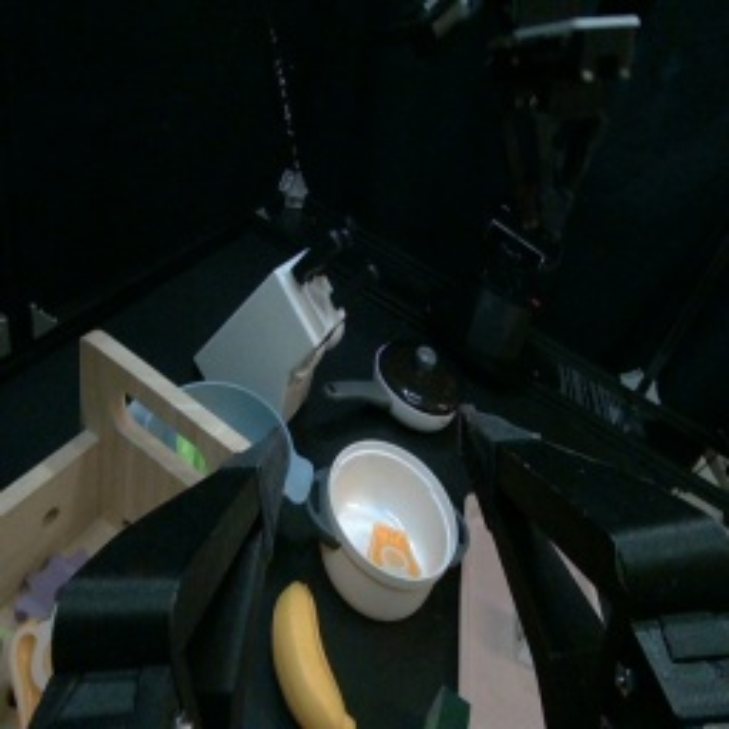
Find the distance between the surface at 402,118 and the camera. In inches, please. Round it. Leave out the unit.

31

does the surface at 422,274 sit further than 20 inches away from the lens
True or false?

true

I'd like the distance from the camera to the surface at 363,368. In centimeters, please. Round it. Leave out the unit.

59

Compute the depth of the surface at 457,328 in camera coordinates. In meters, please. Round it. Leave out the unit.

0.70

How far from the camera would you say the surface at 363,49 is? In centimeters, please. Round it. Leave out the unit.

77

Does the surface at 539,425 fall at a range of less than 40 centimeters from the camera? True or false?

false

